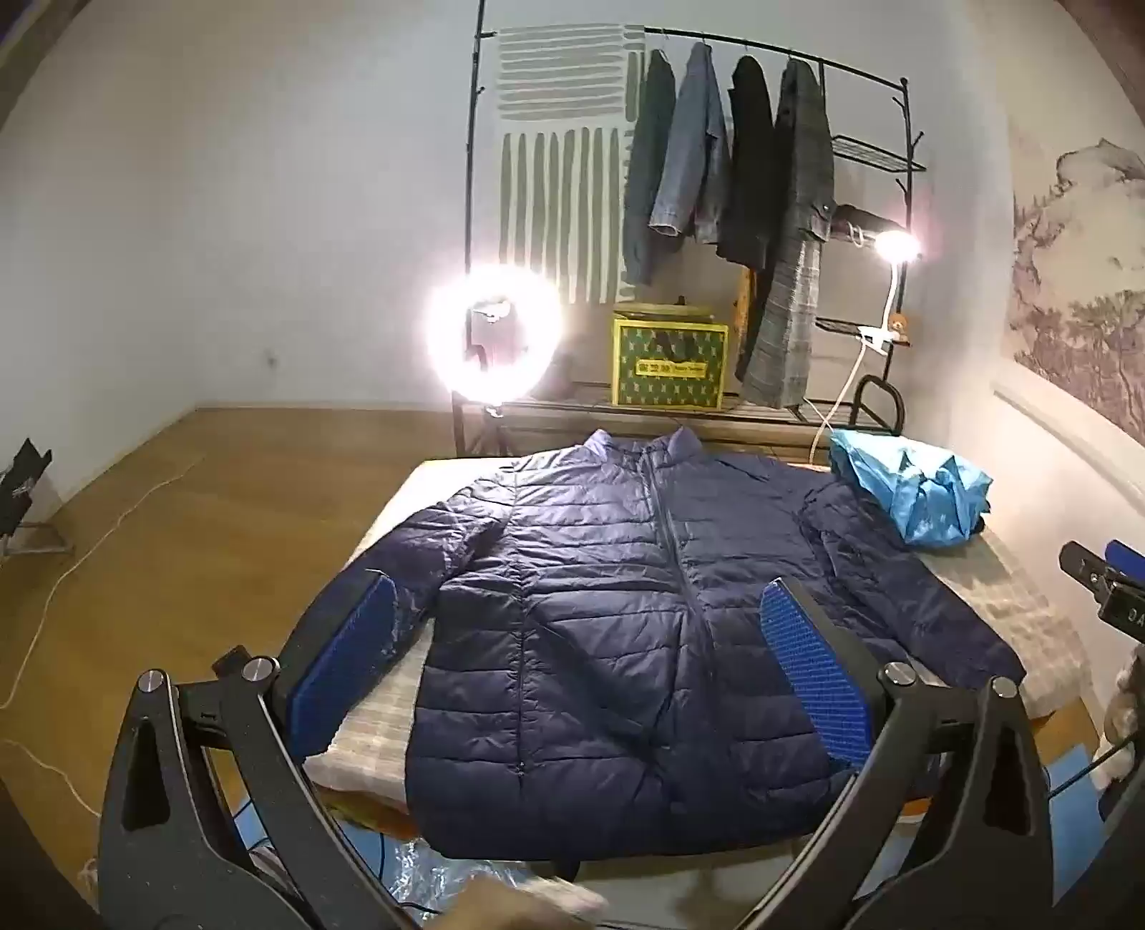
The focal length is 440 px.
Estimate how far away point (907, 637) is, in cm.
41.2
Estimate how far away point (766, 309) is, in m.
1.046
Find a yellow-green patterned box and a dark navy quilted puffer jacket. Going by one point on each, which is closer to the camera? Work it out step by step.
Yellow-green patterned box: at (665, 363), depth ≈ 123.4 cm
Dark navy quilted puffer jacket: at (606, 702), depth ≈ 37.8 cm
Compare the depths: 37.8 < 123.4
Closer to the camera: dark navy quilted puffer jacket
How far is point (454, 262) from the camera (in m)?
1.566
